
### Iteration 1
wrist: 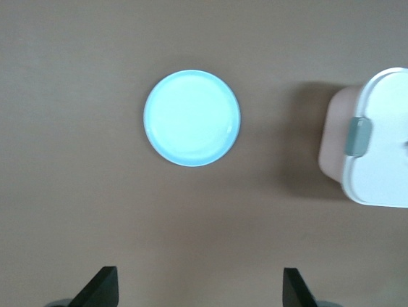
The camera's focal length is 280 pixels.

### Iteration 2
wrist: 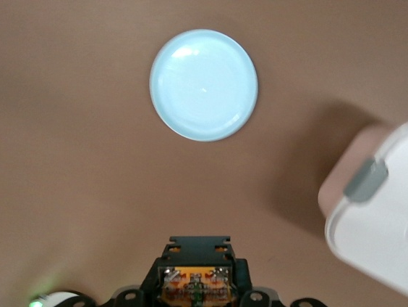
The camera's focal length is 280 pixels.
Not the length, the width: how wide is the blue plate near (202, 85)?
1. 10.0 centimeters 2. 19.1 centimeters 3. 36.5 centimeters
2. 19.1 centimeters
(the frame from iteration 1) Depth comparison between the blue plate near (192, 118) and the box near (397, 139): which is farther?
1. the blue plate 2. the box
1. the blue plate
